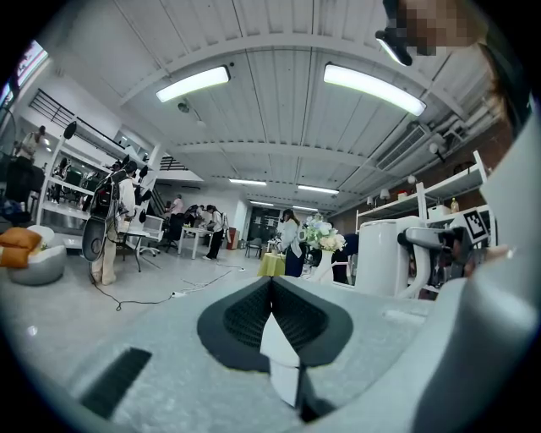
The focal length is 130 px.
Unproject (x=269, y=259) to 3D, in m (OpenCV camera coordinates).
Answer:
(-0.020, 0.773, 2.113)

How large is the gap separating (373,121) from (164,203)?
7.06 metres

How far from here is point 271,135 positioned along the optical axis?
7.687ft

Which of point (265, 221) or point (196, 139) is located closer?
point (196, 139)

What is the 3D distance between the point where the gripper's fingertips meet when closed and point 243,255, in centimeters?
449.1

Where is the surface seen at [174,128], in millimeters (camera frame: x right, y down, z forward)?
(-2206, -1980, 2208)

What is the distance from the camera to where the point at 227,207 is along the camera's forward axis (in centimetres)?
461.4

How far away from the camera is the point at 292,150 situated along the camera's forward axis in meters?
2.55

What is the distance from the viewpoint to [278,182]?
4502 mm

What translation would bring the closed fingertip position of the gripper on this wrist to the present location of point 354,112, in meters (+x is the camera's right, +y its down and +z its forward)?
(1.261, -1.580, 1.312)

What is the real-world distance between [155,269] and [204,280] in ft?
3.13

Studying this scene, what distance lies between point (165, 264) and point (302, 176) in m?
4.17

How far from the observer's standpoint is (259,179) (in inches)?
179.53

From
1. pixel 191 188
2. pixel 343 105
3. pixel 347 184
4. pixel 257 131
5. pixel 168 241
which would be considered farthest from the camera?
pixel 191 188

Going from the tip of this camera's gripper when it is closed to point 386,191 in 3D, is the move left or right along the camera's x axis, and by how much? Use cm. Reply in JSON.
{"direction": "right", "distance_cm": 244.1}

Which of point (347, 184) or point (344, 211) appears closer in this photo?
point (347, 184)

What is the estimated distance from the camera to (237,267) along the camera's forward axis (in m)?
3.03

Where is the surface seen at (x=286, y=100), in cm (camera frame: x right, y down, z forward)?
(24.5, -168.7, 152.1)

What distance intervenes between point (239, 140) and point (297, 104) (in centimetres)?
151.8

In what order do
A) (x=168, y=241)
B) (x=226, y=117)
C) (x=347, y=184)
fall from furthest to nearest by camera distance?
(x=347, y=184)
(x=168, y=241)
(x=226, y=117)

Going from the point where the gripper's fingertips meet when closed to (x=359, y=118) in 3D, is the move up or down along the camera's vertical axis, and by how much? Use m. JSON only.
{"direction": "up", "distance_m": 1.551}

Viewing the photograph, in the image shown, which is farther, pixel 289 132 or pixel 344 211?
pixel 344 211

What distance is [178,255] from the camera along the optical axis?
2.78 meters

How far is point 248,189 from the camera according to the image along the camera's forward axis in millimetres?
4973

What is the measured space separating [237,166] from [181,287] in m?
3.45

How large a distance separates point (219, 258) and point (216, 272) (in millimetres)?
1102

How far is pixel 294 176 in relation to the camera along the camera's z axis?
12.701 feet
